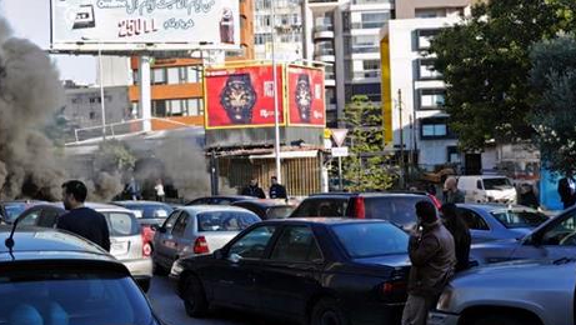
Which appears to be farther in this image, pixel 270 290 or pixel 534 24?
pixel 534 24

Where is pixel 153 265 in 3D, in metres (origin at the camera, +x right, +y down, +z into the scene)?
(-2.29, 1.76, 13.49)

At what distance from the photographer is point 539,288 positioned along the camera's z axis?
610 cm

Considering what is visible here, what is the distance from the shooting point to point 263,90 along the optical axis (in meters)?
44.1

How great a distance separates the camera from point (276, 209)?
61.1 feet

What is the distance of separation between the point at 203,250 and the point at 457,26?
24.3 meters

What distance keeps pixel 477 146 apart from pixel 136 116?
34.2 metres

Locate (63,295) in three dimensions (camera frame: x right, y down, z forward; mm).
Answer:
(-1082, 642, 3774)

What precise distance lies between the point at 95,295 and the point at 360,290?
4309 mm

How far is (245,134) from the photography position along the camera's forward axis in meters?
44.1

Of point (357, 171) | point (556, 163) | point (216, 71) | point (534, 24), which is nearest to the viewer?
point (556, 163)

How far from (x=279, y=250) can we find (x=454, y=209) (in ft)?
6.65

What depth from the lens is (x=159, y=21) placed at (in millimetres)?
49982

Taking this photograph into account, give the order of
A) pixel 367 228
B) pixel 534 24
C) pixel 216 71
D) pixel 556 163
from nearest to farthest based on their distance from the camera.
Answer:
pixel 367 228 → pixel 556 163 → pixel 534 24 → pixel 216 71

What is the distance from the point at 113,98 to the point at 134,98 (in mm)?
10598

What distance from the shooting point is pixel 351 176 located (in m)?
36.8

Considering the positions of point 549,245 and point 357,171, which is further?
point 357,171

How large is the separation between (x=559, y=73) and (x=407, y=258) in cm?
1331

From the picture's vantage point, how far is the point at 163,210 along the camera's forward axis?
60.2 feet

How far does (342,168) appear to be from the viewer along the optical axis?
3996cm

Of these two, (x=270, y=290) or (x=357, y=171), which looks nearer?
(x=270, y=290)

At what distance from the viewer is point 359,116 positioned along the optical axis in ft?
146

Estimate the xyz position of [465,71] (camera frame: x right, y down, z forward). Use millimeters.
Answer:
(6996, -3590, 32892)
